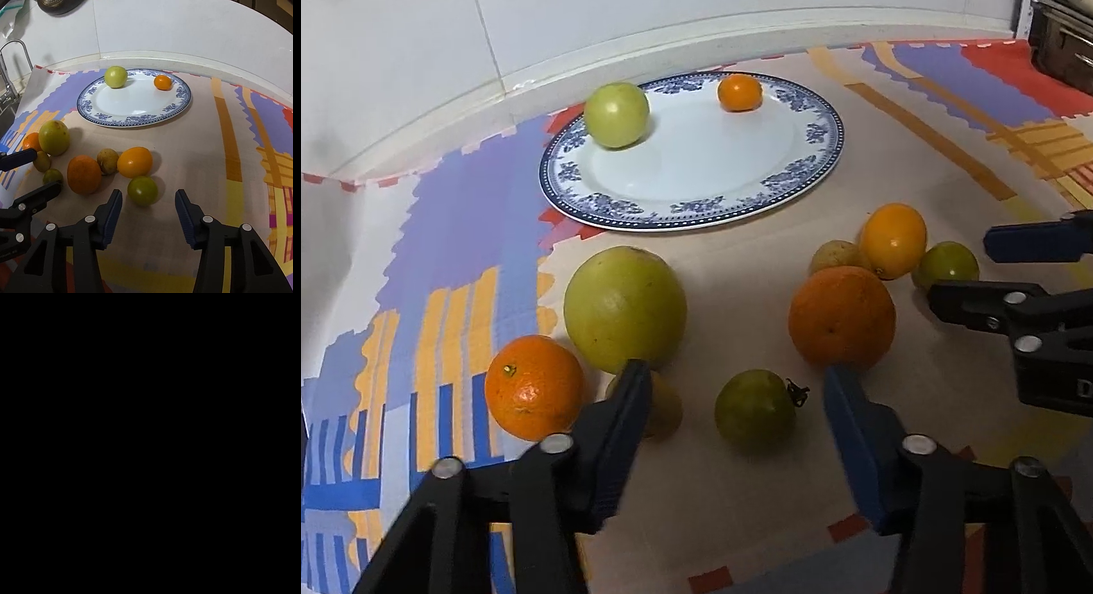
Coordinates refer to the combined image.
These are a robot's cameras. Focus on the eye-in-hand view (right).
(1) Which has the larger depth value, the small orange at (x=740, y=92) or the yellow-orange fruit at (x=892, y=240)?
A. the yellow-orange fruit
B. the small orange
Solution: B. the small orange
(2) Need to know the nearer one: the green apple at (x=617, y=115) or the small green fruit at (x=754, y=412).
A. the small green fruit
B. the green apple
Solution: A. the small green fruit
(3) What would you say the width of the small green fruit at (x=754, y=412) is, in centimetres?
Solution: 2.9 cm.
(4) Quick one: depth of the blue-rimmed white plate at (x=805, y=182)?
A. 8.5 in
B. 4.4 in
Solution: A. 8.5 in
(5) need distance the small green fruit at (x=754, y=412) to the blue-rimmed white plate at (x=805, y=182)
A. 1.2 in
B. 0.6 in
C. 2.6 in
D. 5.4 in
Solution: D. 5.4 in
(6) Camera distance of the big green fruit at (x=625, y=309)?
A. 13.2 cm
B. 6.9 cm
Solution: A. 13.2 cm
